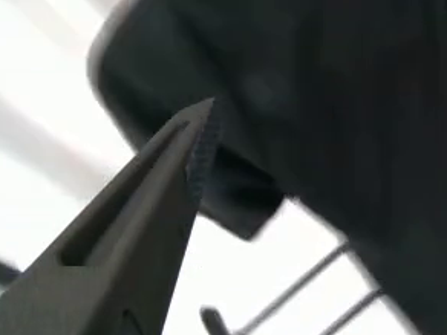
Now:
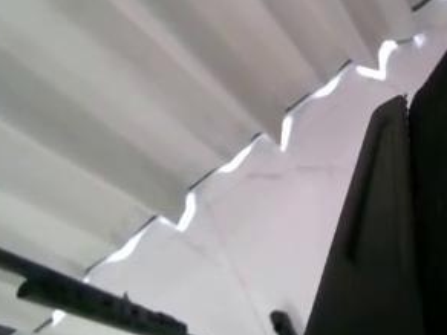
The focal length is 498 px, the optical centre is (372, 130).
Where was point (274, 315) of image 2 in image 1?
[204, 312]
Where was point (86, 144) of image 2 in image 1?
[7, 139]
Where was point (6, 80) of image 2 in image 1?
out of view
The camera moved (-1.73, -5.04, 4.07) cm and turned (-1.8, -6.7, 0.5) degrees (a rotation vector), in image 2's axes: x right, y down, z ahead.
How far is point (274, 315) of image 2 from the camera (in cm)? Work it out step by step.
In image 1: (204, 312)
Lens distortion: small
With the camera's turn undone = (204, 312) rotated by (1.8, 6.7, -0.5) degrees = (270, 290)
Disparity in y = 290 - 315 = -25 px
Pixels from centre = 290 - 130 = 160 px
Depth = (focal length * move down - pixels from centre * move ahead) / disparity = (498 * (-5.04) - 160 * 4.07) / (-25) = (-2509.92 - 651.2) / (-25) = -3161.12 / (-25) = 126.4 cm
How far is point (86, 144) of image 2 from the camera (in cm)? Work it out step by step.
In image 1: (7, 139)
Lens distortion: too large to triangulate
Depth by eye ~ 134.3 cm
